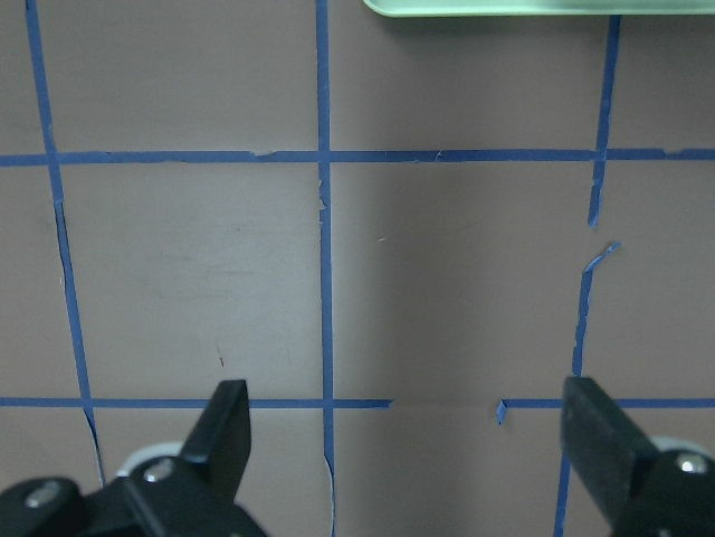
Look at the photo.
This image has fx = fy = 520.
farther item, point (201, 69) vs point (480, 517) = Point (480, 517)
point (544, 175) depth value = 0.45 m
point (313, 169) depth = 0.45 m
